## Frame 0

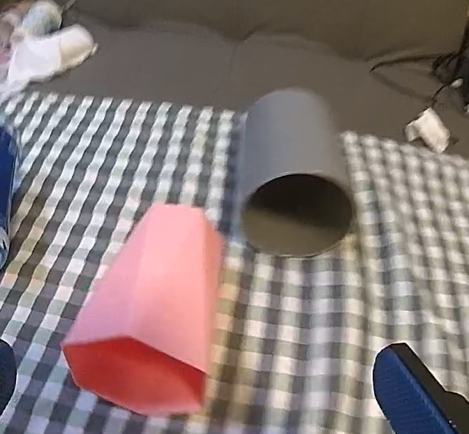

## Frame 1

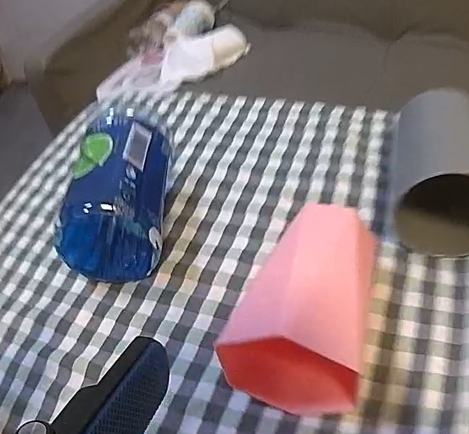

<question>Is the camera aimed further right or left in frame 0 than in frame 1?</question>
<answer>right</answer>
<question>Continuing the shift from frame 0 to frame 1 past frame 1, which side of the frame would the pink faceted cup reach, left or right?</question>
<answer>right</answer>
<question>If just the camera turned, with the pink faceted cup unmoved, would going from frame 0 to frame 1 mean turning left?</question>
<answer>yes</answer>
